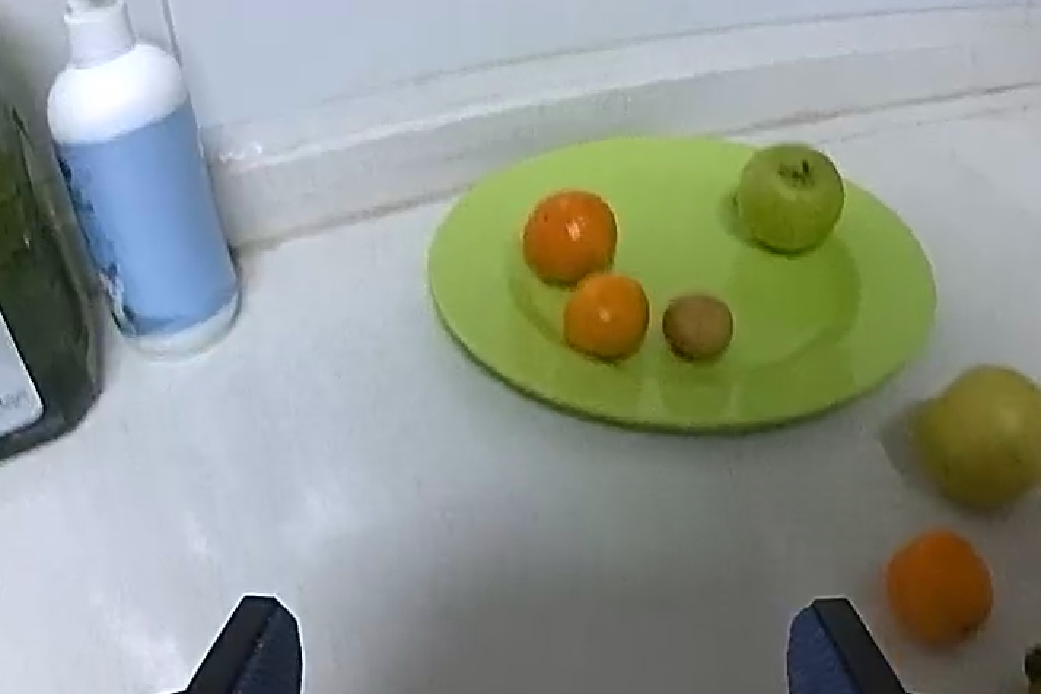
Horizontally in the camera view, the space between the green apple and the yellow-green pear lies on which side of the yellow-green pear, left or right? Left
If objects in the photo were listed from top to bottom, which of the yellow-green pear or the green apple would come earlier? The green apple
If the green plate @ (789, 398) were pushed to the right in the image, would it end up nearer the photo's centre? No
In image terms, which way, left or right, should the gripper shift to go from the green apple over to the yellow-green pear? Right
